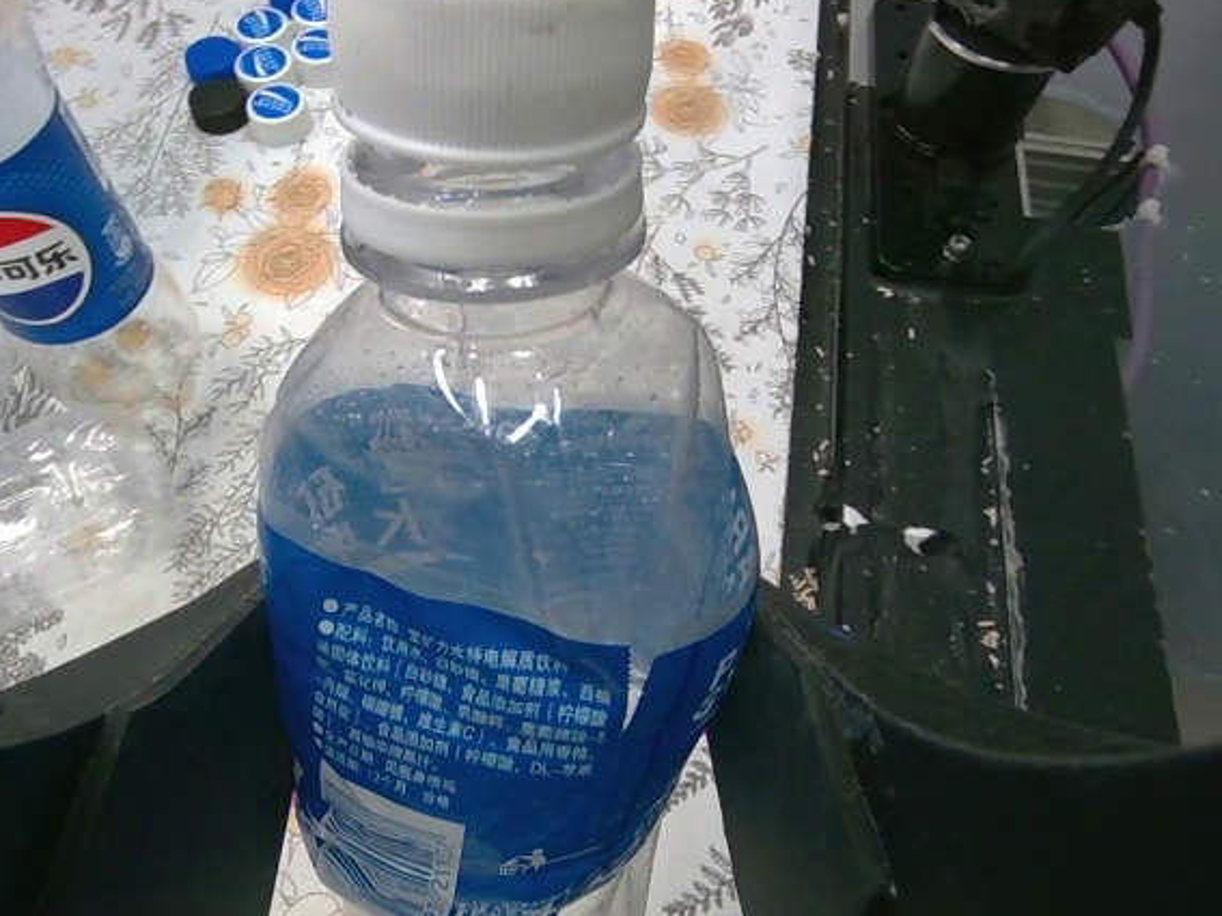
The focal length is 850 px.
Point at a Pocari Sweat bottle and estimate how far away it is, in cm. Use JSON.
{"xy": [505, 516], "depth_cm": 9.1}
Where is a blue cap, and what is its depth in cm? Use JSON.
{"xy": [210, 59], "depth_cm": 43.9}
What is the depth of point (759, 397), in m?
0.359
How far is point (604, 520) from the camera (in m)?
0.092
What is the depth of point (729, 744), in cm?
11.9
